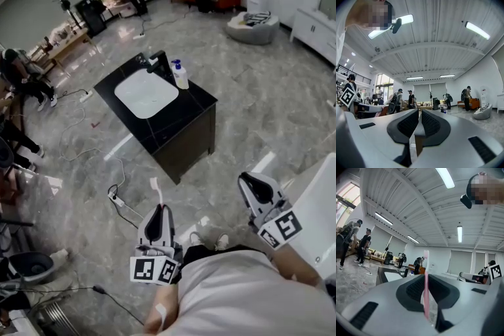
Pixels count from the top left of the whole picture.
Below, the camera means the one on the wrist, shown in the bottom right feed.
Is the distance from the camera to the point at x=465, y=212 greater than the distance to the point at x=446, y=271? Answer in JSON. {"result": false}
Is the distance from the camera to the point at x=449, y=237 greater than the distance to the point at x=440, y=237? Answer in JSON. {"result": false}
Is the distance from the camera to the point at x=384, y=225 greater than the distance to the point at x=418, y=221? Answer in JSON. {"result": true}
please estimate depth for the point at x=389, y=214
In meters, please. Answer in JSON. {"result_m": 2.03}
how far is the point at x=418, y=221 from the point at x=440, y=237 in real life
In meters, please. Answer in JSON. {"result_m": 1.76}
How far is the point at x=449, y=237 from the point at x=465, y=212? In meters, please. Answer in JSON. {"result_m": 1.33}
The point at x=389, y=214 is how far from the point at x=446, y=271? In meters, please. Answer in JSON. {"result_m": 4.96}
